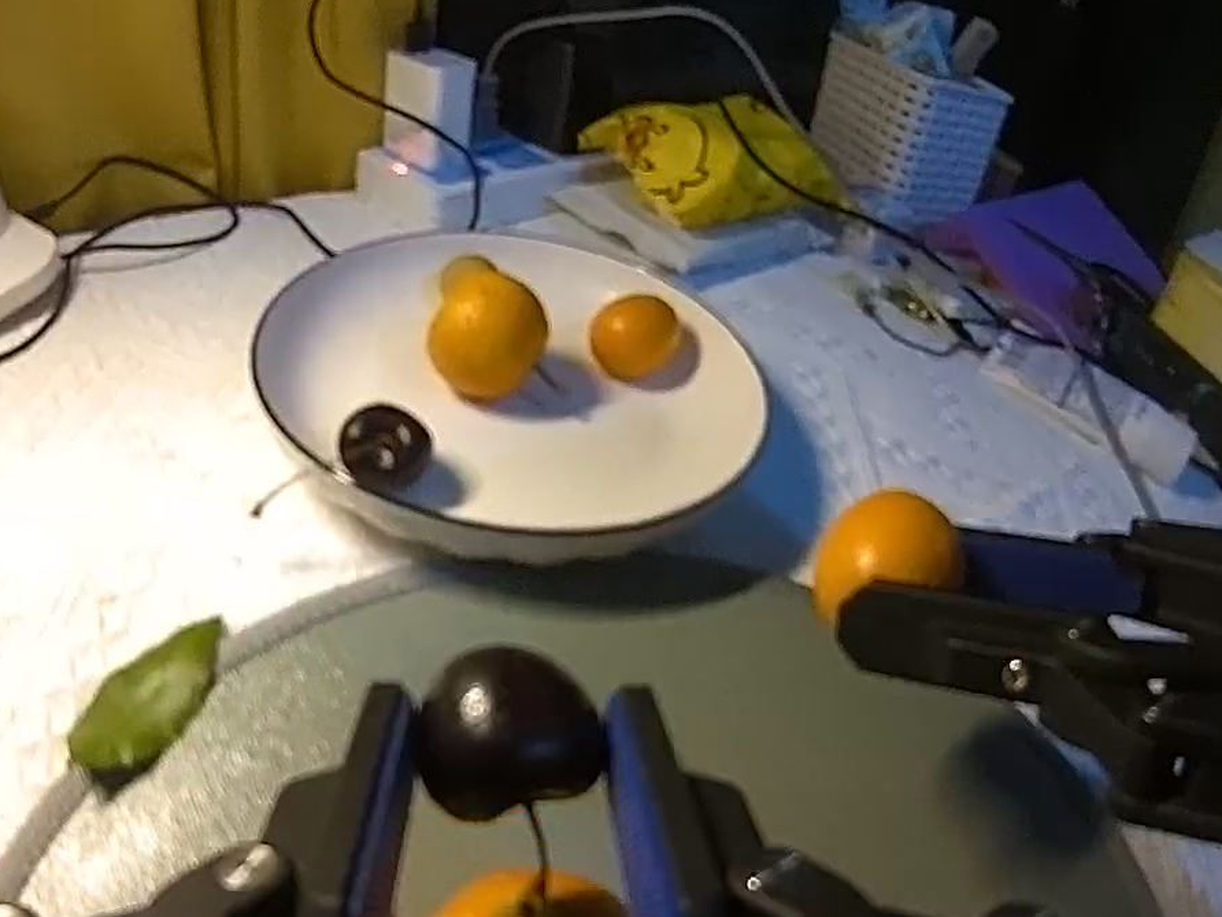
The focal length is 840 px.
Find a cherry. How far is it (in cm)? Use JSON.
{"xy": [511, 731], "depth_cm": 11.1}
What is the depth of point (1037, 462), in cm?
32.6
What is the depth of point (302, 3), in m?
0.346
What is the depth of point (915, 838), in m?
0.191
